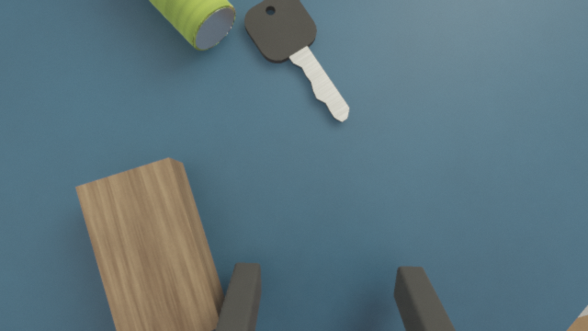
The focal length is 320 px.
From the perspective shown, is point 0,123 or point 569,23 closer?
point 0,123

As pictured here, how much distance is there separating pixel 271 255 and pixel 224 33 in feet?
0.293

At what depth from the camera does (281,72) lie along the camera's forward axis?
0.133 meters

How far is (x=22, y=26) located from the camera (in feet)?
0.416

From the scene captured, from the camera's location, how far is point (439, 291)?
12.8cm

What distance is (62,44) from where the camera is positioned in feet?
0.417

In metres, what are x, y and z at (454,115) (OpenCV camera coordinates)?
(0.067, -0.021, 0.136)

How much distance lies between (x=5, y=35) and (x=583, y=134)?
0.790 ft

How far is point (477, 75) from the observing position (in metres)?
0.139

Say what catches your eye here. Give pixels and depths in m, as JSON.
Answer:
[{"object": "block", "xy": [152, 249], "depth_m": 0.106}, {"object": "key", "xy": [293, 46], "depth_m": 0.131}]

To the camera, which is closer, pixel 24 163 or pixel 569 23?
pixel 24 163

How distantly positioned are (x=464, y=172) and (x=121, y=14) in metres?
0.154

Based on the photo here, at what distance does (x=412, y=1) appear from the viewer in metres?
0.140

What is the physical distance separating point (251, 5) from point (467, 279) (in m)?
0.142

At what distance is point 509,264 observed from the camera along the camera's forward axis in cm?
13.2

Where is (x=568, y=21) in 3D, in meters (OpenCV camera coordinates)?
(0.123, -0.064, 0.145)

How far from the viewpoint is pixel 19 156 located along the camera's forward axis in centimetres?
12.2
